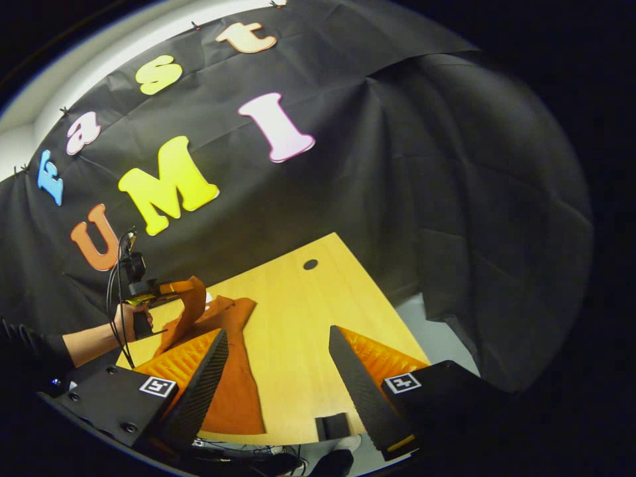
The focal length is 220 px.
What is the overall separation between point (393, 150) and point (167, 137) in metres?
0.892

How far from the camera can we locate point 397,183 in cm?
85.0

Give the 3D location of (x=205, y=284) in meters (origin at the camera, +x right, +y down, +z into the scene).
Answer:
(-0.487, 0.233, 0.823)

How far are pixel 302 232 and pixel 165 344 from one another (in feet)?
2.391

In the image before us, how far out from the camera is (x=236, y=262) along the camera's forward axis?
818mm

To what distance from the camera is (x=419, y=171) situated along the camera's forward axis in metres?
0.762

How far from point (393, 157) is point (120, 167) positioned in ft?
3.705

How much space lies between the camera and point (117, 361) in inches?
17.85

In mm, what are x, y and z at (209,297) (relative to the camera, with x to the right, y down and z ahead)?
(-441, 278, 765)

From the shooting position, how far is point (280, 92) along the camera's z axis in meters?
0.613

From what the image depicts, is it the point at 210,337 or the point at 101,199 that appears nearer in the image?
the point at 210,337

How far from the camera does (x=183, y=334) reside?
0.545 metres

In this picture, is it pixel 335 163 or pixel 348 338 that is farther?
pixel 335 163

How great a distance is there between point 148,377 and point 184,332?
2.229 ft

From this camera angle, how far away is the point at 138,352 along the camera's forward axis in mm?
508

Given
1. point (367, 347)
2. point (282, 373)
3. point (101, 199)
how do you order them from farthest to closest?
point (101, 199)
point (282, 373)
point (367, 347)

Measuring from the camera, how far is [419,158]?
729mm

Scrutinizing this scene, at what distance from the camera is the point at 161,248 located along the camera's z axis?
2.297 ft

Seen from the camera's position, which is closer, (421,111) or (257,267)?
(421,111)

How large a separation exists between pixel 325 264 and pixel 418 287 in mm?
746

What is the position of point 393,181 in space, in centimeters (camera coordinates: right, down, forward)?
(33.3, -27.3, 84.4)

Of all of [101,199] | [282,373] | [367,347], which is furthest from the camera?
[101,199]

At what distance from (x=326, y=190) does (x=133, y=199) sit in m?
0.783
